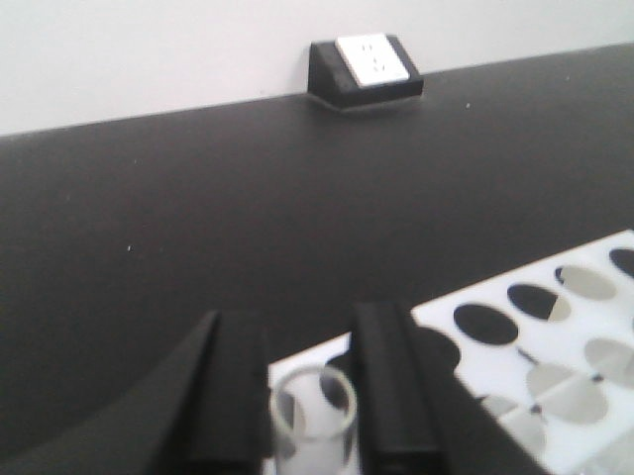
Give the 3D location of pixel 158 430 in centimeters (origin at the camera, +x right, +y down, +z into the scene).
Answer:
(-2.1, 3.0, 6.9)

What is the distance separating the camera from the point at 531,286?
206mm

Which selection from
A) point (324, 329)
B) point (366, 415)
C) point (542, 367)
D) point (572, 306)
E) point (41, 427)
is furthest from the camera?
point (324, 329)

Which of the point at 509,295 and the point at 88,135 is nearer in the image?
the point at 509,295

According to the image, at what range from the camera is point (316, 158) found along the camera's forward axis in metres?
0.534

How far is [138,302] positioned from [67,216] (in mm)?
141

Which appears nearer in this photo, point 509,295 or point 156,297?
point 509,295

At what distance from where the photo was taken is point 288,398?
0.342ft

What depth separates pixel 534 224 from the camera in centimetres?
42.7

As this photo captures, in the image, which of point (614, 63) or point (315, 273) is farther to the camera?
point (614, 63)

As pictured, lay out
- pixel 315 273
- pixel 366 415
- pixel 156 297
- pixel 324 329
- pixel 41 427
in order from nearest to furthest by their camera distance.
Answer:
pixel 366 415 < pixel 41 427 < pixel 324 329 < pixel 156 297 < pixel 315 273

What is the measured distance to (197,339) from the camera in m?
0.099

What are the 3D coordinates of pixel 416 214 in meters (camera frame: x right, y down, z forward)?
(0.098, -0.002, 0.438)

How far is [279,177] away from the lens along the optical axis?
0.492 meters

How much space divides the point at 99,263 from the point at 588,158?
0.510 metres

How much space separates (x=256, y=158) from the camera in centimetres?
53.0

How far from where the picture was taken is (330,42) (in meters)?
0.707

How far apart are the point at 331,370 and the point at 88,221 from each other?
36.0 centimetres

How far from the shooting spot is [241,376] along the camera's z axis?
0.088m

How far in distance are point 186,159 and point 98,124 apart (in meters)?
0.156

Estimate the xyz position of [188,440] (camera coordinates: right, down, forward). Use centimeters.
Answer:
(-1.8, 3.4, 7.5)

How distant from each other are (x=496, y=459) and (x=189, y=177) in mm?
450

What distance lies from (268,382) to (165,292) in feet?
0.832
